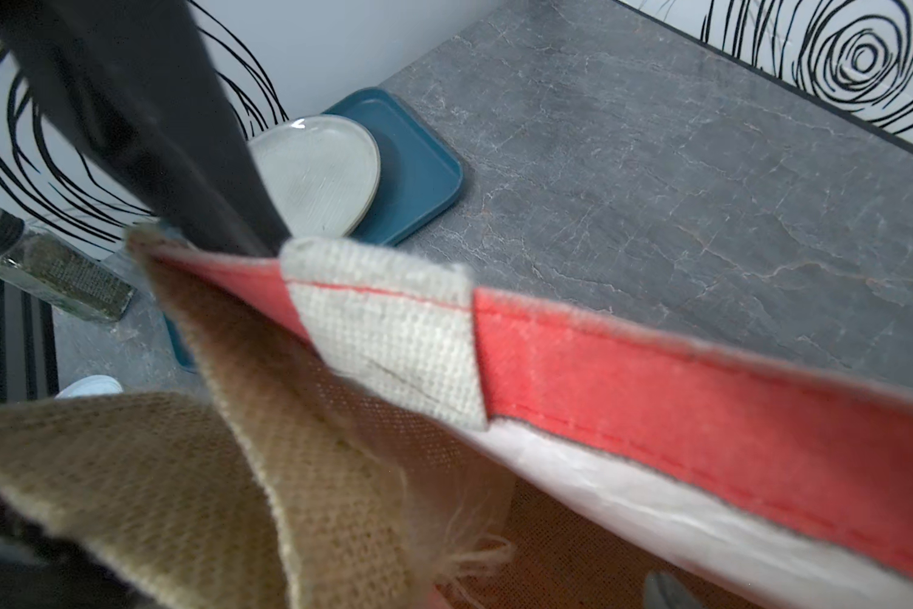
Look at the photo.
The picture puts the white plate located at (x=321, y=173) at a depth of 16.7 inches.
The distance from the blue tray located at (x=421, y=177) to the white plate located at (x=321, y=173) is 4.3 inches.
